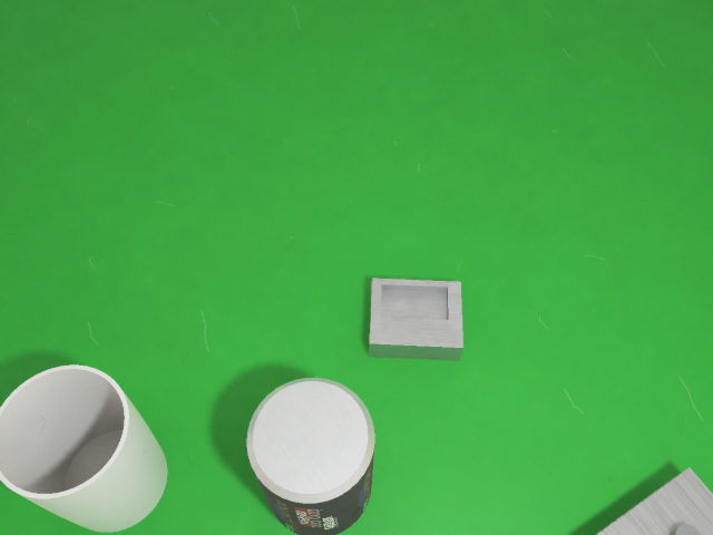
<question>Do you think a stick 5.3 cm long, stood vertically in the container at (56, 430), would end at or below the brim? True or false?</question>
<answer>True</answer>
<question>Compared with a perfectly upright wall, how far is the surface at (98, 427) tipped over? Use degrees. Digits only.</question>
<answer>3</answer>
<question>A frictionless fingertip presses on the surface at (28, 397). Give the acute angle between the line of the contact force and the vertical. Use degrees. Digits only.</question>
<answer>90</answer>
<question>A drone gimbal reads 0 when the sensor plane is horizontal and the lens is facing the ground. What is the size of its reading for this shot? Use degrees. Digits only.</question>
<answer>31</answer>
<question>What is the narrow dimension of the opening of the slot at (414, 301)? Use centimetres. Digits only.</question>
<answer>2.9</answer>
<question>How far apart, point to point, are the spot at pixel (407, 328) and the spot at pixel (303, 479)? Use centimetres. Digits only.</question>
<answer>17.4</answer>
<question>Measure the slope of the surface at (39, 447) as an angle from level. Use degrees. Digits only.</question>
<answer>88</answer>
